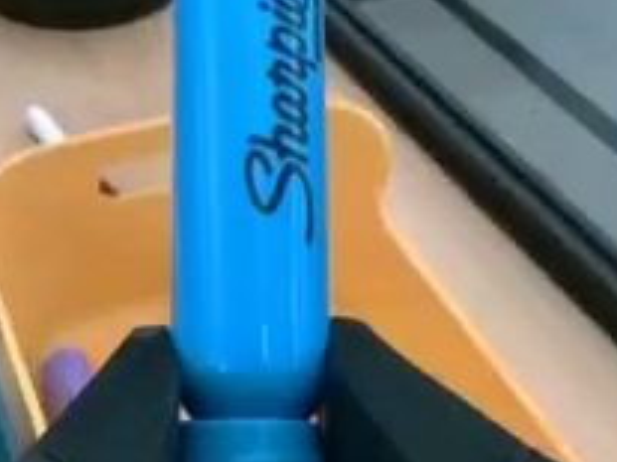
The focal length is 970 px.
1. camera to pixel (x=499, y=219) longer than camera to pixel (x=269, y=356)? Answer yes or no.
yes
2. How far does the camera sit from the light orange bin located at (x=409, y=266)? Measure in centimetres.
33.0 cm
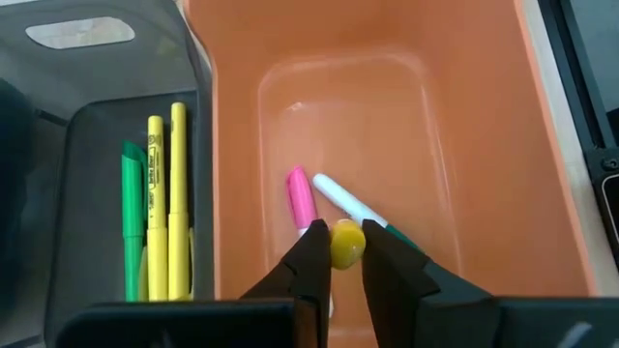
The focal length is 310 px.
3. camera to the orange bin located at (x=484, y=146) longer than camera to the yellow marker located at (x=347, y=243)? Answer yes or no.
yes
4. How far does the camera sit from the grey bin located at (x=87, y=116)? Measure in centimetres.
22.6 cm
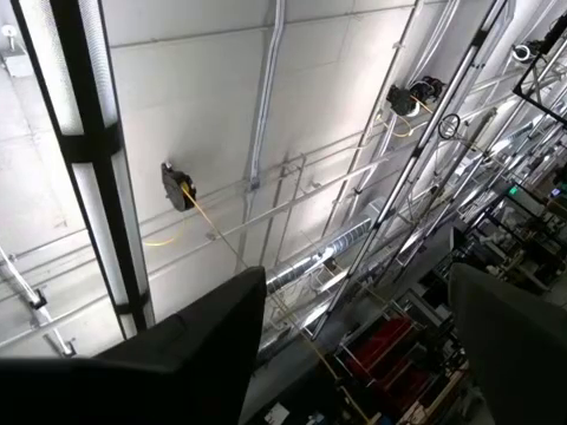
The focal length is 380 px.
5. camera to pixel (x=559, y=373) longer than camera to pixel (x=508, y=131)? Answer yes or no.
no
6. How far does the camera sit from pixel (x=418, y=230)? Measure in centimetres.
474.8 cm
